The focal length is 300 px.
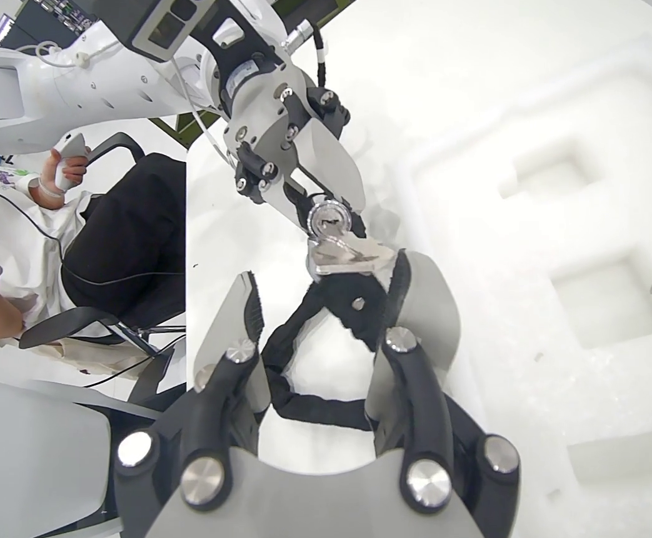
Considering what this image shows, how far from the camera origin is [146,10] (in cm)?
12.8

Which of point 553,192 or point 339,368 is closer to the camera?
point 553,192

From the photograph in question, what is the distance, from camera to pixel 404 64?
34.3cm

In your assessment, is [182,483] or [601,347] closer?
[182,483]

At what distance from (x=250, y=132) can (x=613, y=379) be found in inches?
10.49

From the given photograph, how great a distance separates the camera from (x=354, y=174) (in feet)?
0.578

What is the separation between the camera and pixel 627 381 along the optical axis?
145 millimetres

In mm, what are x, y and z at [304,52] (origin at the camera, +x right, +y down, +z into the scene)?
(-36, -347, 468)

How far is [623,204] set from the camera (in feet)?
0.565

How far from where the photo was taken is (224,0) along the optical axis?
0.598 ft

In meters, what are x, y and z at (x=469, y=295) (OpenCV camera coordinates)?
(0.096, 0.018, 0.197)

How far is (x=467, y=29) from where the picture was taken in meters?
0.310

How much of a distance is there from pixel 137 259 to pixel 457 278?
619mm

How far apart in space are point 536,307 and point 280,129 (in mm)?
200

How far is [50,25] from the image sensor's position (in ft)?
11.997

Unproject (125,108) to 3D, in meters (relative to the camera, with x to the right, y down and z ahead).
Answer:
(-0.230, -0.184, 0.331)

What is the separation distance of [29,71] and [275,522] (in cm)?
52.0

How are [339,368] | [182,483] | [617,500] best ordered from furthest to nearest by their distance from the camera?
[339,368], [617,500], [182,483]

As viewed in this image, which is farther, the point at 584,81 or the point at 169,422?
the point at 584,81

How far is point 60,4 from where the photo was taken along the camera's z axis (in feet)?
11.851

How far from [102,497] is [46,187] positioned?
715 mm

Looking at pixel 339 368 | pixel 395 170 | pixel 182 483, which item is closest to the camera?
pixel 182 483

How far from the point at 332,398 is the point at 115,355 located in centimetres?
81.3
